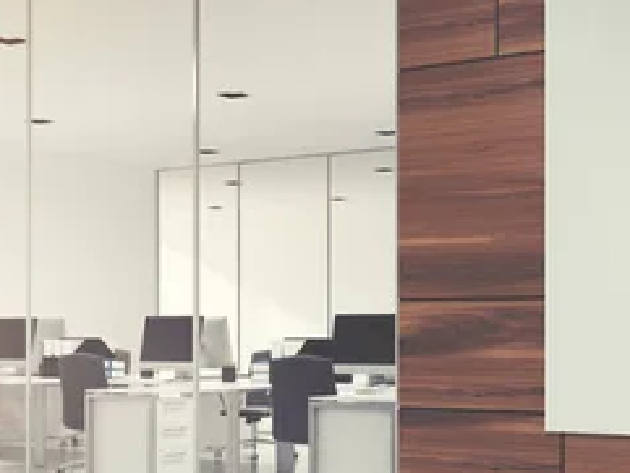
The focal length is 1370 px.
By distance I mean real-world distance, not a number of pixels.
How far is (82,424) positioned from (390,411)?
3472mm

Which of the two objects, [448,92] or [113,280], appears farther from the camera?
[113,280]

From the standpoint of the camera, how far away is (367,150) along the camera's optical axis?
1011cm

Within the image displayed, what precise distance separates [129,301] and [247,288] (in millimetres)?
918

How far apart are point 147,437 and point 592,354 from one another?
5.01 m

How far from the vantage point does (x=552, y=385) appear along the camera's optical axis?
256 inches

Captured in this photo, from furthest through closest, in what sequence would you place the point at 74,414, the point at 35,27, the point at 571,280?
the point at 74,414 > the point at 35,27 > the point at 571,280

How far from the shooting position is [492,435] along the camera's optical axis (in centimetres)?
672

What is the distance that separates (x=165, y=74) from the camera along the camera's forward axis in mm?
11003

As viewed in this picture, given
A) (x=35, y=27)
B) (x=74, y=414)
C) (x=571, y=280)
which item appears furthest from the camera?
(x=74, y=414)

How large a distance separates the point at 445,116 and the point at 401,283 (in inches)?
35.1

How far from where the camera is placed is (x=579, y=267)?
6.41m

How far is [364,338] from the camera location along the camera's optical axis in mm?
10022

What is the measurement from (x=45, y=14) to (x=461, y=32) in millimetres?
3691

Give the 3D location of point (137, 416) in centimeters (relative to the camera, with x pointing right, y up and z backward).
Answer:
(-137, -139, -1062)

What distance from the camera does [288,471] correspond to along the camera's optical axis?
36.6ft

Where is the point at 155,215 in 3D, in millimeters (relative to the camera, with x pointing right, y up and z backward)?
(-1197, 158, -10285)

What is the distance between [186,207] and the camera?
9913 millimetres

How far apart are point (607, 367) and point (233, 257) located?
4.74 metres

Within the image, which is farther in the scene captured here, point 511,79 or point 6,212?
point 6,212

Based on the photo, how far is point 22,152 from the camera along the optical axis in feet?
38.7

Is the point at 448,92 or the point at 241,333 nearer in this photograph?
the point at 448,92

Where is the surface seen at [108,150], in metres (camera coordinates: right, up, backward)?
(-1.60, 0.67, -10.59)
